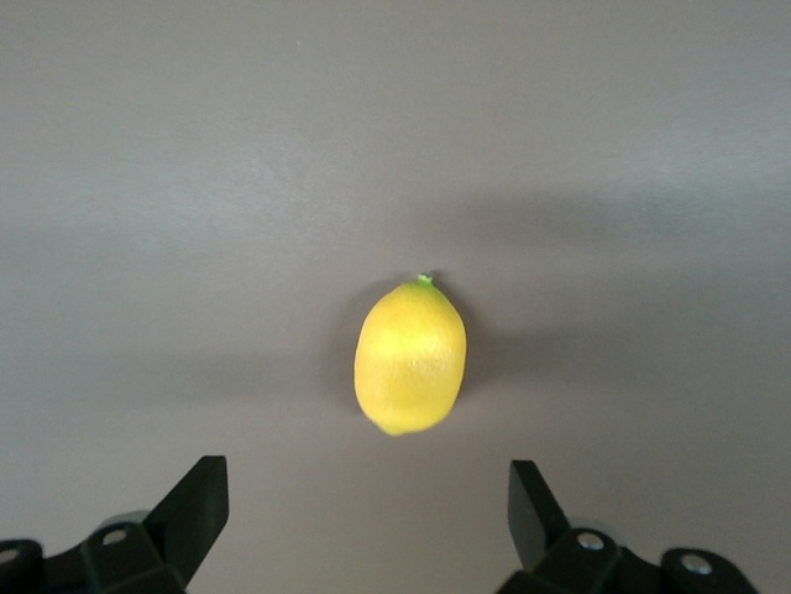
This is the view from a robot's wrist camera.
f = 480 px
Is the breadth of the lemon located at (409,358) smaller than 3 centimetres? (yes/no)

no

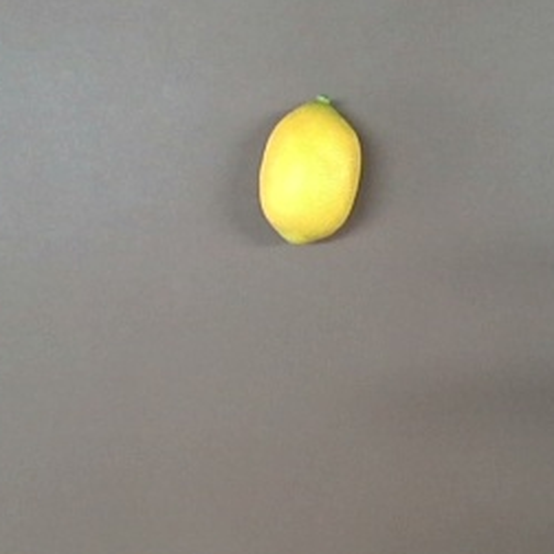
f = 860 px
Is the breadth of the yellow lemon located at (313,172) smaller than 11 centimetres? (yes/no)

yes

